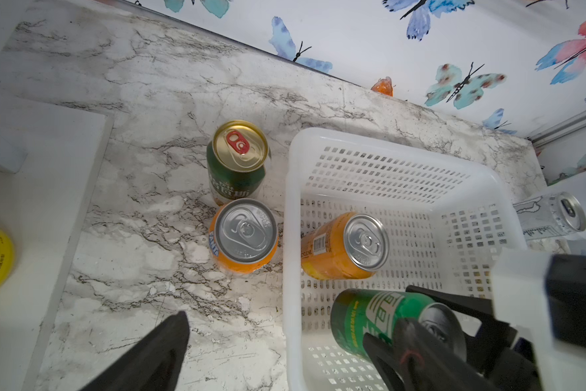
**Question:** How far in front of the end effector tip, along its axis, is the orange can at <345, 250>? No need to be exact.
**Answer:** approx. 11 cm

**Question:** How far in front of the end effector tip, along its axis, is the white basket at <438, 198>? No need to be exact.
**Answer:** approx. 29 cm

**Question:** How far in front of the end effector tip, along its axis, is the bright green can at <365, 310>? No need to be exact.
**Answer:** approx. 6 cm

